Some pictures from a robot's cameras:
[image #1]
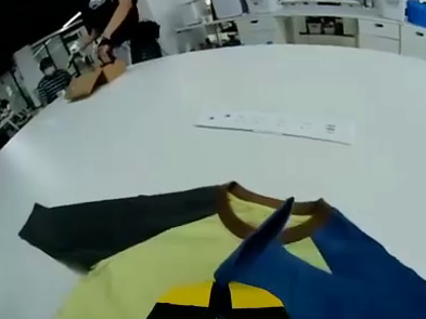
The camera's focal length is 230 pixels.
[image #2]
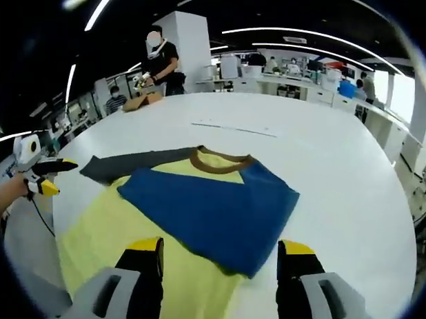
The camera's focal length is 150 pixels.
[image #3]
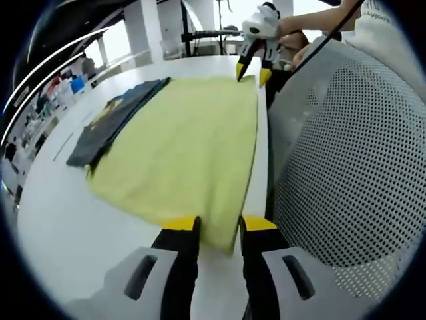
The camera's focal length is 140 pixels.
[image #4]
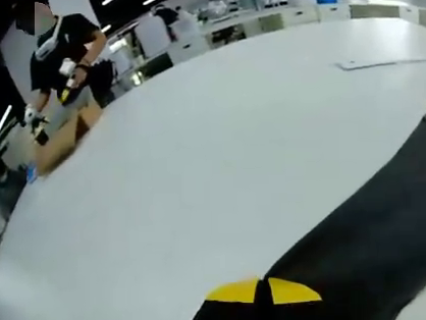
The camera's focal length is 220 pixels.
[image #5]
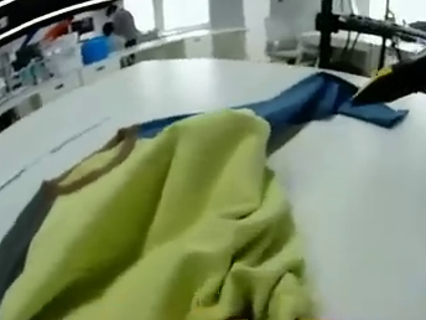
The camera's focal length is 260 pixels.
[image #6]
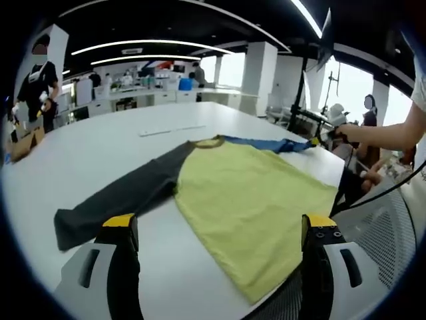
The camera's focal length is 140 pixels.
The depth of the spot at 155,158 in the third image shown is 172 millimeters.
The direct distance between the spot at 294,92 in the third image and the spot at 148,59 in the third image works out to 4037 millimeters.
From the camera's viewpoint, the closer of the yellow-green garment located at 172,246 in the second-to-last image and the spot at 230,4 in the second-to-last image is the yellow-green garment located at 172,246 in the second-to-last image.
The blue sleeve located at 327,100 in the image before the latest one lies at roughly 330 millimeters from the camera.
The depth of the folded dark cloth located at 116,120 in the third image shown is 246 millimeters.
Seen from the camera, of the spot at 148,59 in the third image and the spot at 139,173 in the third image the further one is the spot at 148,59 in the third image.
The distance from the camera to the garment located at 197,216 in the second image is 193 millimeters.
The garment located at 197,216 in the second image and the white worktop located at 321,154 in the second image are 307 millimeters apart.
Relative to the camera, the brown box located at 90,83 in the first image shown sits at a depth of 1003 millimeters.
